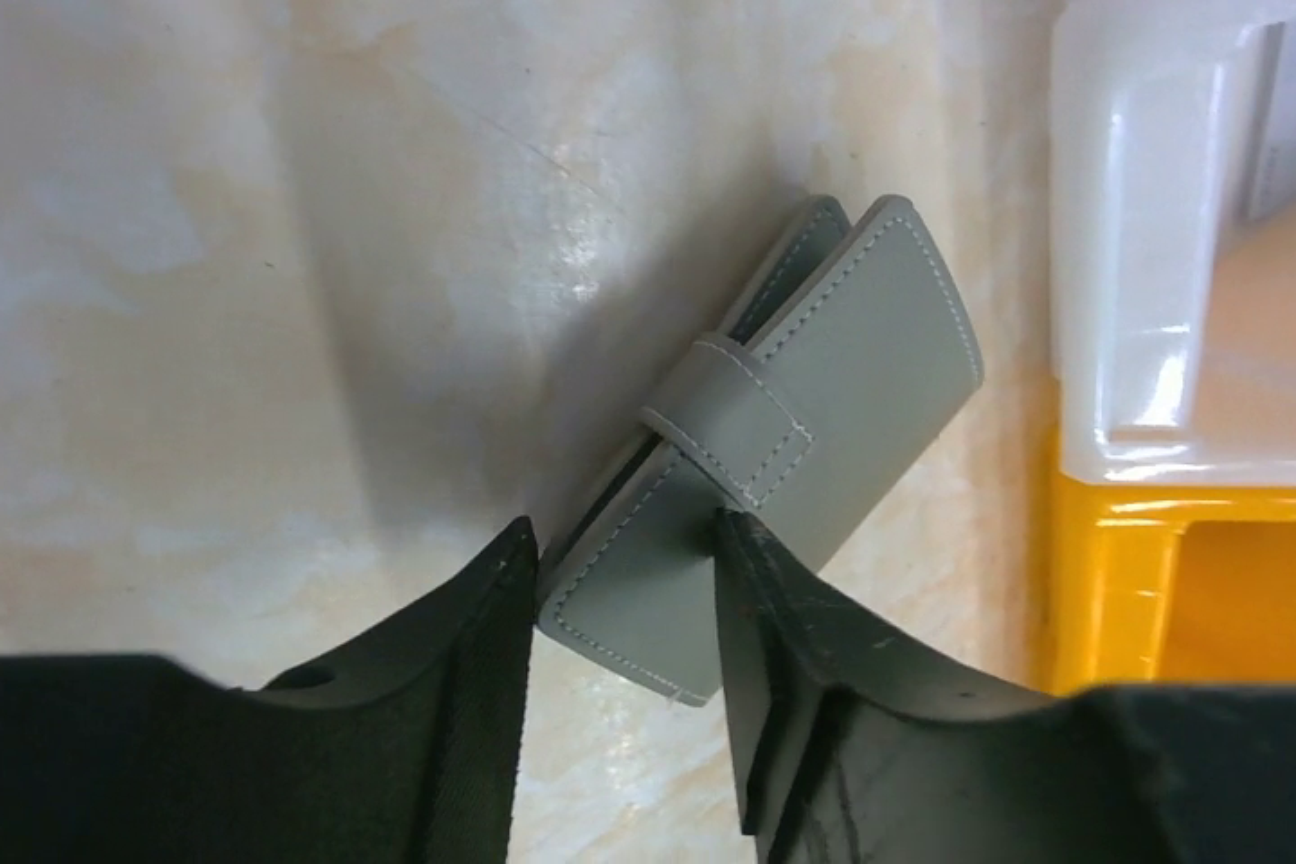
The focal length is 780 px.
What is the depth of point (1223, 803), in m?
0.031
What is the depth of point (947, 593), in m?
0.256
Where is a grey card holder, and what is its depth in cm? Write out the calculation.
Position in the image: (805, 400)
Edges: (592, 658), (933, 246)
Apparent size = sqrt((933 - 592)^2 + (658 - 246)^2) = 535 px
True size ≈ 10.0 cm
Distance from the camera = focal length * true size / apparent size = 780 * 10.0 / 535 = 14.6 cm
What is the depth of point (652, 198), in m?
0.149
